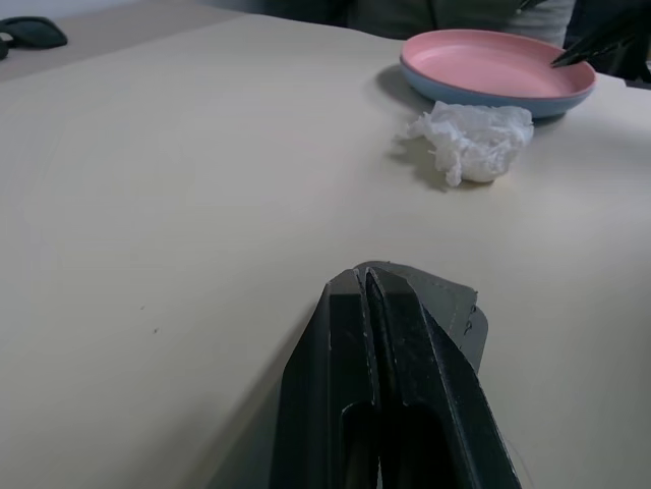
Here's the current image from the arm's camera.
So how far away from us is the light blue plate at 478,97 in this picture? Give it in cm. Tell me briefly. I'd estimate 33.0 cm.
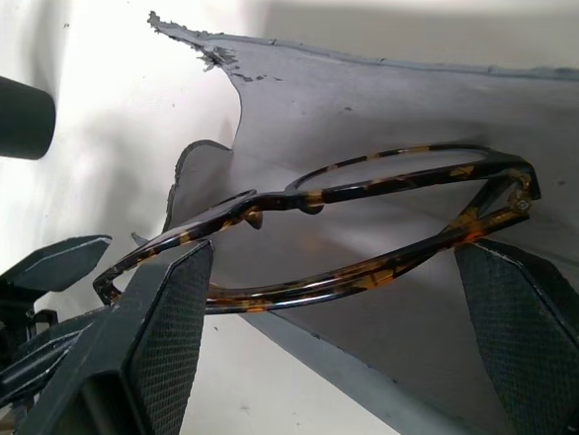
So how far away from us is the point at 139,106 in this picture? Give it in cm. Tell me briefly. I'd estimate 22.6 cm.
